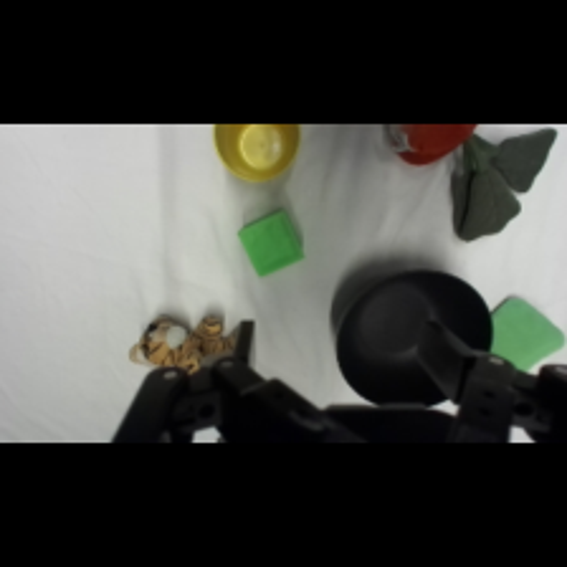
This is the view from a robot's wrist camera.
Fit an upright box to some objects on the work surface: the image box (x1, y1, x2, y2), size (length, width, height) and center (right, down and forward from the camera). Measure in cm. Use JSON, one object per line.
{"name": "dark green leaf", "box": [458, 170, 521, 240], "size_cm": [7.2, 5.7, 4.3], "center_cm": [22.6, -8.6, 34.3]}
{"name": "dark green leaf", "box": [451, 172, 473, 233], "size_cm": [6.3, 0.9, 3.5], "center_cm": [20.0, -9.0, 34.6]}

